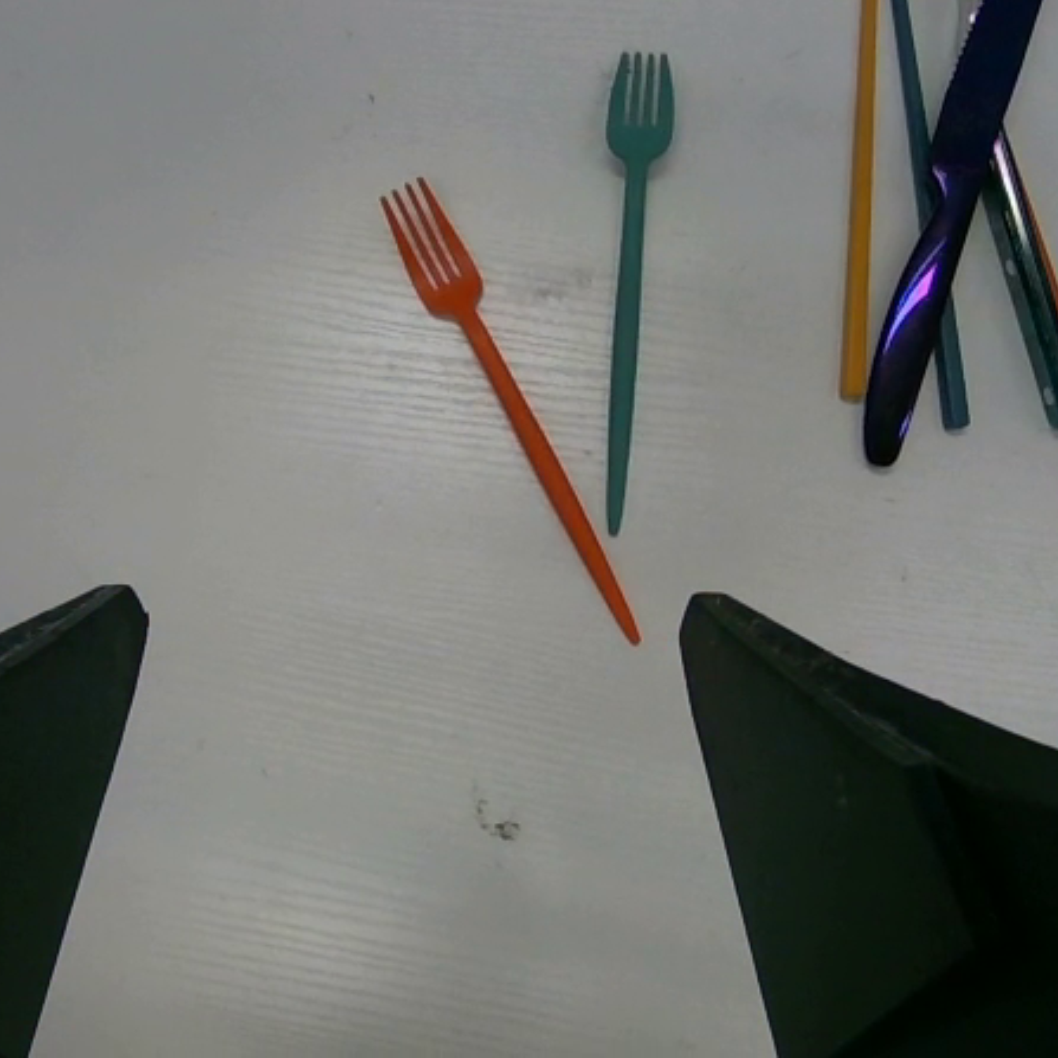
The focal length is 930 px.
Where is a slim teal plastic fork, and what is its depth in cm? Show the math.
Pixel: (640, 110)
Edges: (608, 443), (647, 54)
Apparent size = sqrt((647 - 608)**2 + (443 - 54)**2) = 391 px
True size ~ 14.3 cm
Depth = focal length * true size / apparent size = 930 * 14.3 / 391 = 34.0 cm
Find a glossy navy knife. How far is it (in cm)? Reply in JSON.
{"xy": [992, 53], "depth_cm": 30.6}
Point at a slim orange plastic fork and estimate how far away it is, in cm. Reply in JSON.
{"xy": [446, 278], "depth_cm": 32.8}
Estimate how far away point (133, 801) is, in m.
0.316
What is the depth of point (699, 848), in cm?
29.6
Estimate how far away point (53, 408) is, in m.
0.339
